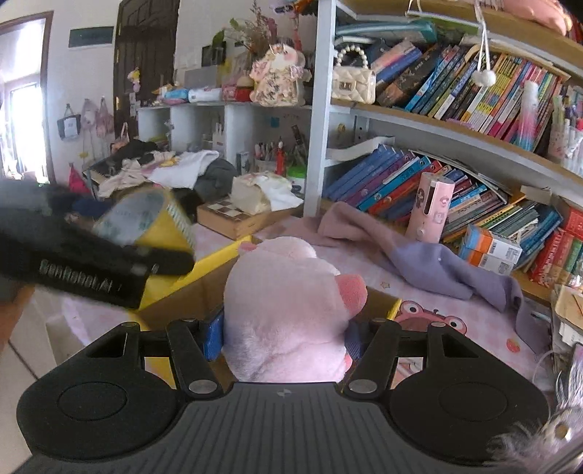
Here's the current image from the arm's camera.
the surface at 128,383 observed depth = 5.2 centimetres
the surface at 508,280 depth value = 42.8 centimetres
the surface at 193,127 compared to the surface at 83,322, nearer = the surface at 83,322
camera-to-surface at 225,37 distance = 99.7 centimetres
distance from camera to the surface at 69,182 = 191.1 centimetres
